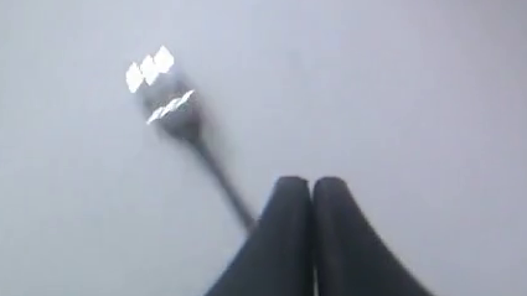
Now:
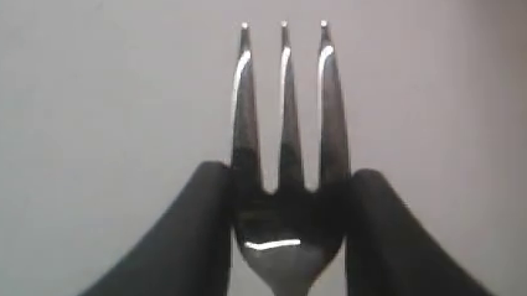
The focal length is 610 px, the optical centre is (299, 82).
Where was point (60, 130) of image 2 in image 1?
[77, 80]
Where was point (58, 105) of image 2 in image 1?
[70, 63]
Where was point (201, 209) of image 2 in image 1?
on the gripper
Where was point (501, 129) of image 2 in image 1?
out of view
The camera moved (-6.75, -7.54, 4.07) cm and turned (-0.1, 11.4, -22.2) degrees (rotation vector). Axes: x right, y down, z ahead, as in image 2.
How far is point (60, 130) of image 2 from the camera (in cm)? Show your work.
Same point in image 1: (77, 80)
Lens distortion: small
Corrected for the turn = (77, 80) rotated by (0.1, -11.4, 22.2) degrees = (-50, -38)
Shift in y = -38 - 130 = -168 px
Pixels from centre = -38 - 82 = -120 px
Depth = (focal length · move down - pixels from centre · move ahead) / shift = (610 · (-7.54) - (-120) · 4.07) / (-168) = (-4599.4 - (-488.4)) / (-168) = -4111 / (-168) = 24.5 cm
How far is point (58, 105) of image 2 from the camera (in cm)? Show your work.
Same point in image 1: (70, 63)
Lens distortion: small
Corrected for the turn = (70, 63) rotated by (0.1, -11.4, 22.2) degrees = (-51, -58)
Shift in y = -58 - 105 = -163 px
Pixels from centre = -58 - 82 = -140 px
Depth = (focal length · move down - pixels from centre · move ahead) / shift = (610 · (-7.54) - (-140) · 4.07) / (-163) = (-4599.4 - (-569.8)) / (-163) = -4029.6 / (-163) = 24.7 cm
